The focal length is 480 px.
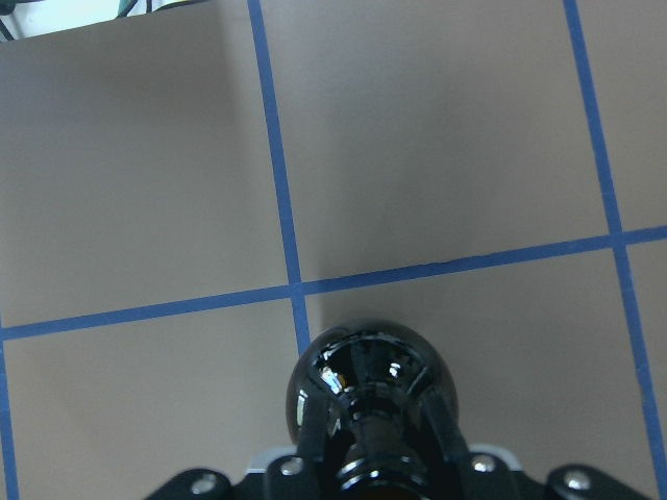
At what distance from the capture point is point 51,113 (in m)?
0.39

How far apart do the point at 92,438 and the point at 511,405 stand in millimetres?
315

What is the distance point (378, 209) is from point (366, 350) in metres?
0.19

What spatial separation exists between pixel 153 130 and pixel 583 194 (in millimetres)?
333

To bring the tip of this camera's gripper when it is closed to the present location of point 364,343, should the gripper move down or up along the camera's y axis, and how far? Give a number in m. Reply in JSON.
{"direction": "up", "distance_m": 0.020}

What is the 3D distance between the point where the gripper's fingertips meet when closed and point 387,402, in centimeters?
0.9

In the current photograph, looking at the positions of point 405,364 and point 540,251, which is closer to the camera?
point 405,364

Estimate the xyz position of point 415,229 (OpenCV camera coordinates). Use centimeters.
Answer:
(5.8, -1.5, 36.4)

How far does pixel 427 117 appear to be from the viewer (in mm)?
370

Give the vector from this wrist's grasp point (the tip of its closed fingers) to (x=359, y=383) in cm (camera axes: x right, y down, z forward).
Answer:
(-0.4, -0.9, 1.6)

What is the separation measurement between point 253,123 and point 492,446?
0.988ft

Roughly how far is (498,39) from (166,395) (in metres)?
0.37

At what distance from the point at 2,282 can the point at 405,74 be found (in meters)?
0.36

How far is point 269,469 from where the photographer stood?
0.11 meters

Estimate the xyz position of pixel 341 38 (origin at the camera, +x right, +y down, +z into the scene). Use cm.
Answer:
(0.3, -16.6, 37.8)

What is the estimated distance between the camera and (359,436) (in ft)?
0.45

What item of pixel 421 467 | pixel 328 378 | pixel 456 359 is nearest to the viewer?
pixel 421 467

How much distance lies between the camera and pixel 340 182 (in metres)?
0.37

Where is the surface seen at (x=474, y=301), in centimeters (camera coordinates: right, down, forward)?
(10.1, 3.9, 35.8)

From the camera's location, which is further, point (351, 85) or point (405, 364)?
point (351, 85)

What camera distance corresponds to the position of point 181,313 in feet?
1.21

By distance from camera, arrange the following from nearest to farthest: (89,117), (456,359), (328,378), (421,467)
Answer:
(421,467), (328,378), (456,359), (89,117)

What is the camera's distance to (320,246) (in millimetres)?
367

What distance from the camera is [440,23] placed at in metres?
0.37

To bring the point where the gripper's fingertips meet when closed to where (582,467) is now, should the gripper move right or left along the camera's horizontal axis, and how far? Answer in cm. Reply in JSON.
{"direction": "right", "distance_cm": 4.3}

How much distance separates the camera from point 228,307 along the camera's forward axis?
0.37 m
